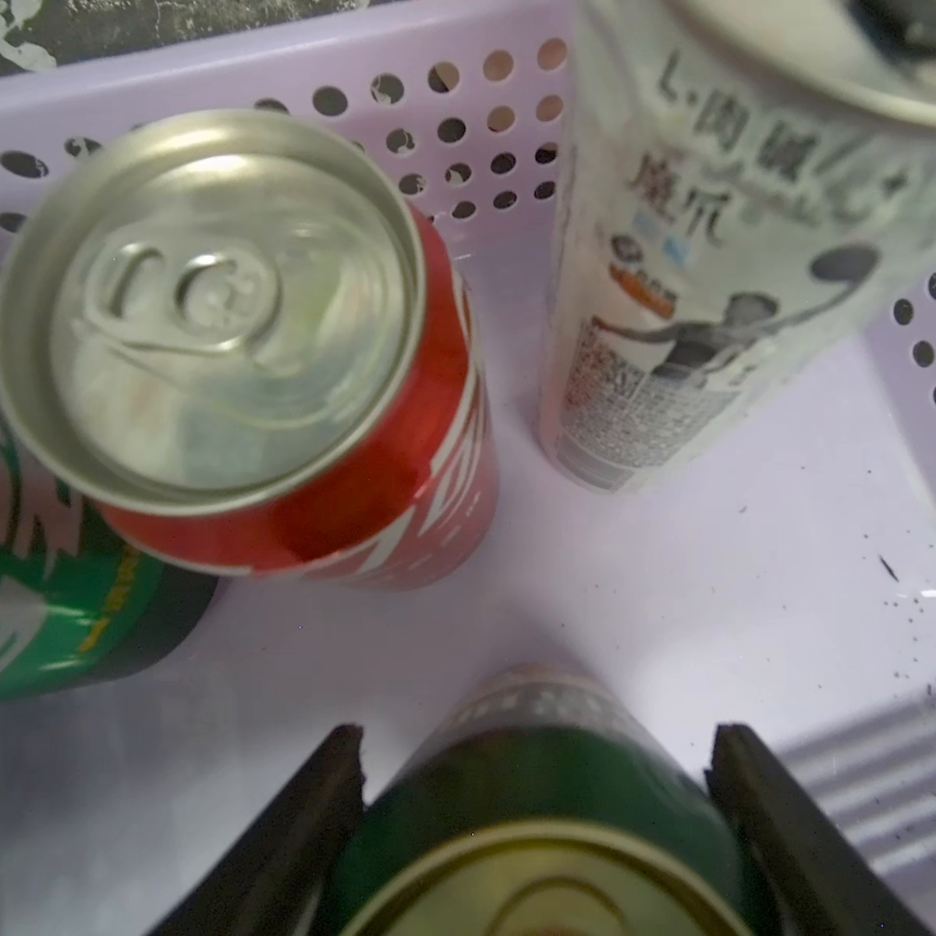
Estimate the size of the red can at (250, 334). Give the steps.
Physical span ≈ 5.3 cm
Edges: (96, 505), (389, 183)
Span in the image = √((389 − 96)² + (505 − 183)²) = 435 px
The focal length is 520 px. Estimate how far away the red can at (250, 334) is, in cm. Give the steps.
Distance = focal length × physical span / span in the image = 520 × 5.3 / 435 = 6.3 cm
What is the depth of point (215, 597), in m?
0.166
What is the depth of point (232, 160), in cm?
7.2
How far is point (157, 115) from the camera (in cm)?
12.5
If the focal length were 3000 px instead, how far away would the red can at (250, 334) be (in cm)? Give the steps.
Distance = focal length × physical span / span in the image = 3000 × 5.3 / 435 = 36.6 cm
